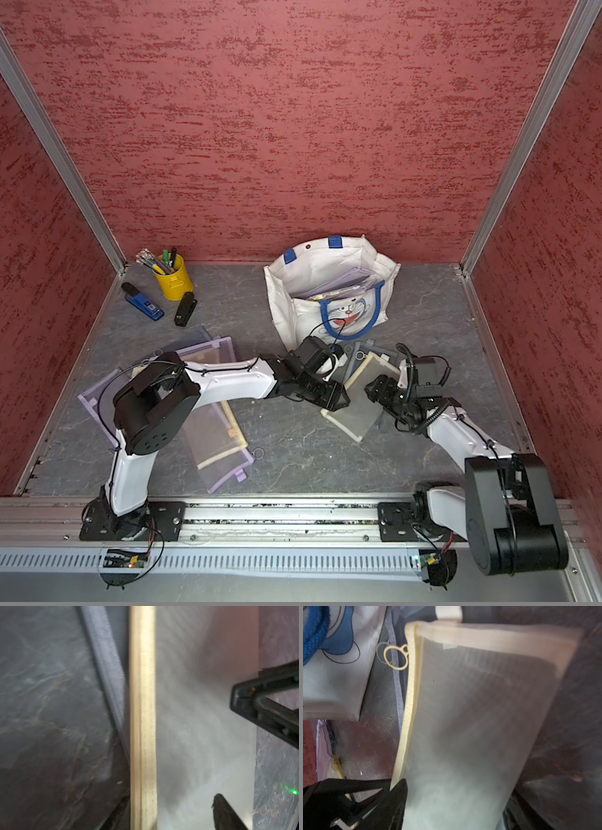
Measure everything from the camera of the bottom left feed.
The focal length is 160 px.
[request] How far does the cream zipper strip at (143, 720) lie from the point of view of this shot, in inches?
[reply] about 3.8 inches
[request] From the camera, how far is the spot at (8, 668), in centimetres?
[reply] about 8.8 centimetres
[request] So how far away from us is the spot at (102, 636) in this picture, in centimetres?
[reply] about 10.2 centimetres
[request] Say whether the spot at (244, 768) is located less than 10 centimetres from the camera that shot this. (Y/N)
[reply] N
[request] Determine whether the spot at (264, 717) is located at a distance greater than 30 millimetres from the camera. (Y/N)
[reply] Y
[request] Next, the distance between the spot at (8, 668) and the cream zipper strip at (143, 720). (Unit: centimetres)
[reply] about 6.9 centimetres
